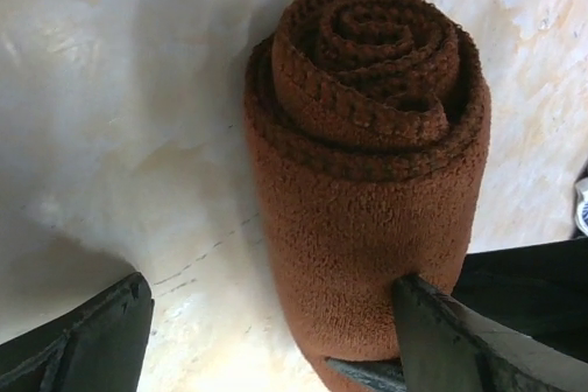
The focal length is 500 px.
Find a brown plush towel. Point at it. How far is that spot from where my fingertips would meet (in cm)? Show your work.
Where the fingertips would meet: at (269, 284), depth ≈ 14.9 cm
Brown plush towel: at (368, 96), depth ≈ 11.7 cm
Ahead = object depth − fingertip depth = 11.7 − 14.9 = -3.2 cm
Right of the fingertips ≈ 2.3 cm
Down from the fingertips ≈ -4.8 cm
Straight-line distance = √(ahead² + right² + down²) = √((-3.2)² + 2.3² + (-4.8)²) = 6.2 cm
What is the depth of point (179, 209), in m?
0.150
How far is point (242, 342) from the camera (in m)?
0.204
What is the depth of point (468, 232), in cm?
14.6
